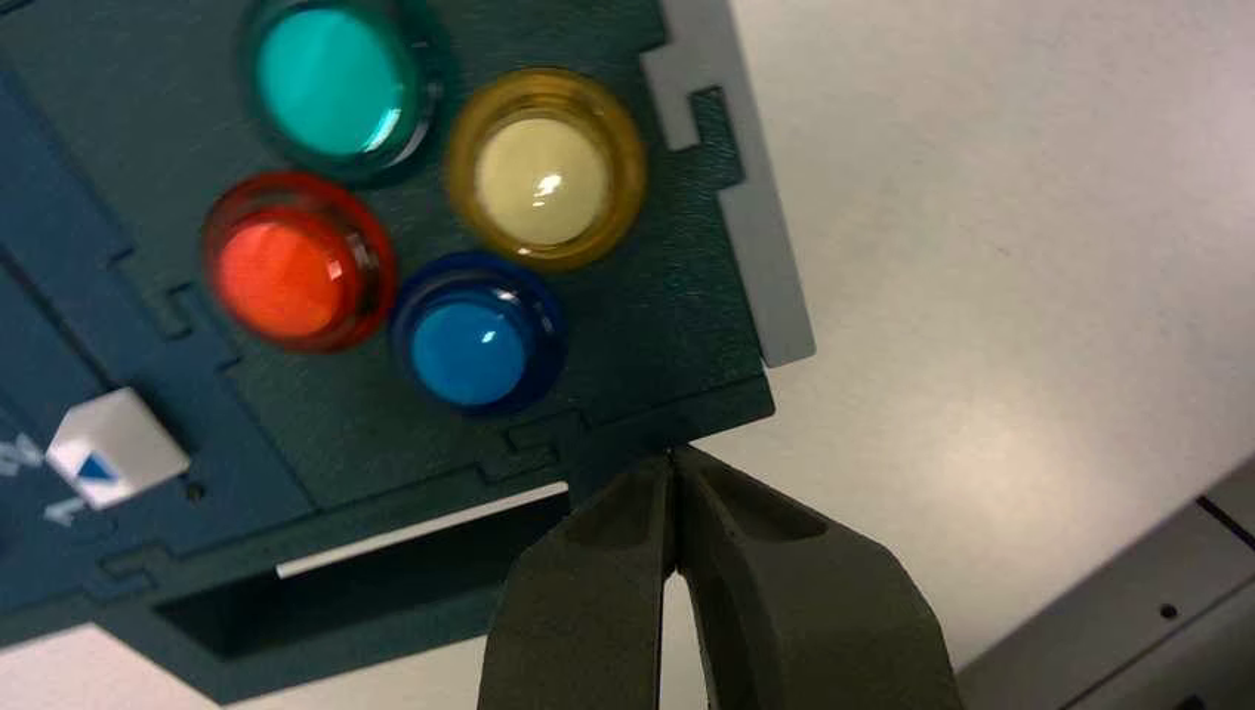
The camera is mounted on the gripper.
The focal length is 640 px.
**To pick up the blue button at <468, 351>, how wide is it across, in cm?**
Approximately 1.8cm.

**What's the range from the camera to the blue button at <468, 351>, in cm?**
Looks like 9.9cm.

